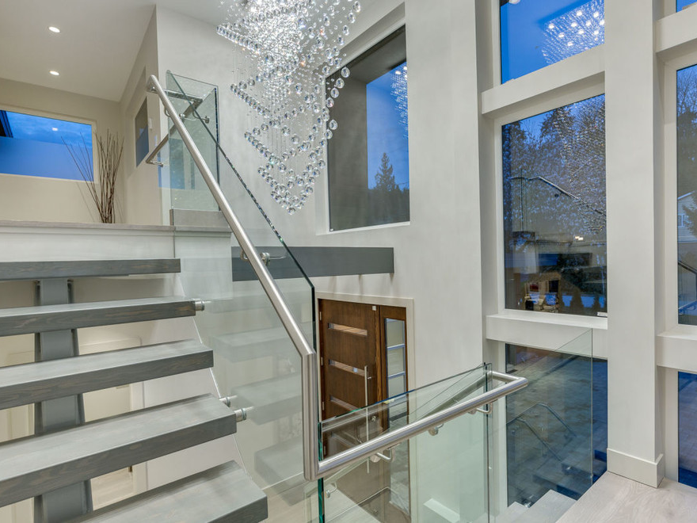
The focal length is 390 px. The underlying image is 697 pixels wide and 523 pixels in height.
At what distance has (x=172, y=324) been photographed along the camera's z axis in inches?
108

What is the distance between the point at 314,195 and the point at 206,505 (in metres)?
4.07

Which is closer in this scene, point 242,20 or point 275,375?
point 275,375

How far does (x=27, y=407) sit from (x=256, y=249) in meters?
3.88

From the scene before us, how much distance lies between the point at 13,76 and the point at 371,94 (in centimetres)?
545

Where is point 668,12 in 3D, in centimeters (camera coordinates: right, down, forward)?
(184, -144, 223)

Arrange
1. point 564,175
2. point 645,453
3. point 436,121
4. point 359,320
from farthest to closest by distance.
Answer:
1. point 359,320
2. point 436,121
3. point 564,175
4. point 645,453

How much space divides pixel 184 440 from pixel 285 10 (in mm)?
2684

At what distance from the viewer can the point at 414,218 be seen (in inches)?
145

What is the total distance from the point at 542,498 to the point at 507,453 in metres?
0.36

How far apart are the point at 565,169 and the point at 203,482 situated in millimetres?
2855

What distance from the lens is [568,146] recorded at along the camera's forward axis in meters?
2.74

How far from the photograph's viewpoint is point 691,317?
7.30 ft

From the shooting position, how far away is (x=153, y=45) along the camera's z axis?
4.55 m

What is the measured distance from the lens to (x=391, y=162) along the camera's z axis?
13.6 ft

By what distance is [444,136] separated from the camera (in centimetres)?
339

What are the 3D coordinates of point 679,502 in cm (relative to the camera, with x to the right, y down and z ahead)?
(175, 127, 204)

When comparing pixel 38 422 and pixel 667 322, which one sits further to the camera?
pixel 667 322

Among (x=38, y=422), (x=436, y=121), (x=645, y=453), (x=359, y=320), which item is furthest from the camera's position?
(x=359, y=320)

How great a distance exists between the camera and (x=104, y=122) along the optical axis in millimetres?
6768

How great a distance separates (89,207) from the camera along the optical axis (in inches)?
253

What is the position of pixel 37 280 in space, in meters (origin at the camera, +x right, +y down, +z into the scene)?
(-1.57, 0.10, 2.03)

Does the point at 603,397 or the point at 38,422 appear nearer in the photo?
the point at 38,422
